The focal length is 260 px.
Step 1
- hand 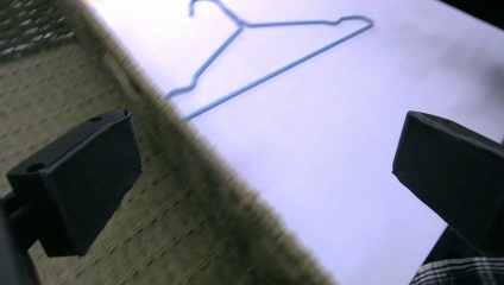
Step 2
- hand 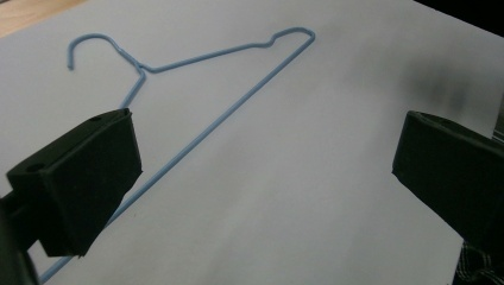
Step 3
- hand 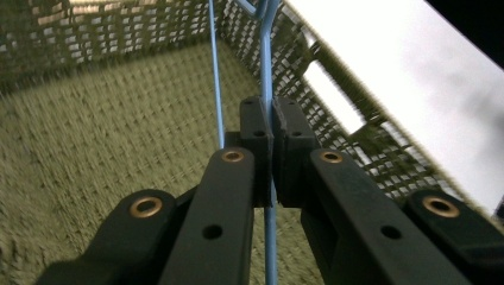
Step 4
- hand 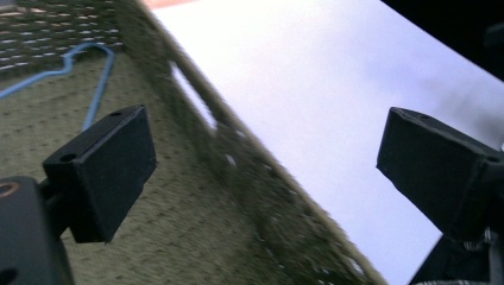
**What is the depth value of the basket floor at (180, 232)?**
Roughly 232 millimeters.

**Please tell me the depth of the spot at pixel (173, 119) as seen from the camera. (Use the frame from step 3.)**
Roughly 279 millimeters.

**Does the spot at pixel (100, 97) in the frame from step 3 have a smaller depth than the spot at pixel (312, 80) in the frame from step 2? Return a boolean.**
True

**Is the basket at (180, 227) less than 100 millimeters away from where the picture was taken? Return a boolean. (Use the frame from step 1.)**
False

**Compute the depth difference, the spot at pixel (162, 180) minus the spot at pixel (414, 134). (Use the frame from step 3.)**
Roughly -150 millimeters.

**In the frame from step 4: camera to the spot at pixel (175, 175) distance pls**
Roughly 262 millimeters.

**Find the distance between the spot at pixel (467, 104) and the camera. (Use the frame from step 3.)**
Roughly 488 millimeters.

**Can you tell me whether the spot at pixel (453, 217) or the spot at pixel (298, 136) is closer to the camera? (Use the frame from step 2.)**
The spot at pixel (453, 217).

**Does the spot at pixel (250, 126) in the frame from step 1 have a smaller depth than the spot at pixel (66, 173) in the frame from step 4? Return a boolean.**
False

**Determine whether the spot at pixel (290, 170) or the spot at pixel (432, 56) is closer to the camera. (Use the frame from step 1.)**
The spot at pixel (290, 170).

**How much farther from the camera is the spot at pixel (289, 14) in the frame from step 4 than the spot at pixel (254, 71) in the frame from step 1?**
175 millimeters.

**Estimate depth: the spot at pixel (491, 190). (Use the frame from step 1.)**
Roughly 61 millimeters.

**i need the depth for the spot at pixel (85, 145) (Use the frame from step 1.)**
Roughly 65 millimeters.

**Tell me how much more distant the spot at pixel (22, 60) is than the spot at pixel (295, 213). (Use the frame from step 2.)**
Roughly 54 millimeters.

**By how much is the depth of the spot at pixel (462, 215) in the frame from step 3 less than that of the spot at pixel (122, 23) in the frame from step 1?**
289 millimeters.

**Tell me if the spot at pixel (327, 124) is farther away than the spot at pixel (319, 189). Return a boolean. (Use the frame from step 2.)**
True

